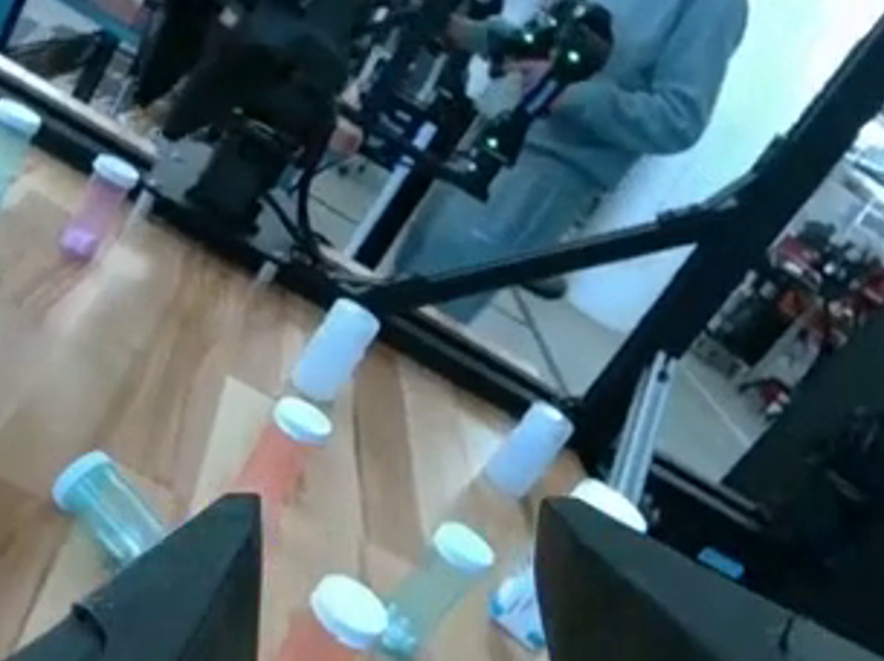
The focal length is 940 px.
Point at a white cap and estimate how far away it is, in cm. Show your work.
Location: (346, 607)
Opposite edges: (320, 581), (375, 636)
Size in pixels = sqrt((375 - 320)^2 + (636 - 581)^2) = 78 px
Real size ≈ 2.6 cm
Distance = focal length * real size / size in pixels = 940 * 2.6 / 78 = 31.3 cm
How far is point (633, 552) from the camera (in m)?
0.088
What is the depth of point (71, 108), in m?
0.763
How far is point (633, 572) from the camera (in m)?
0.083
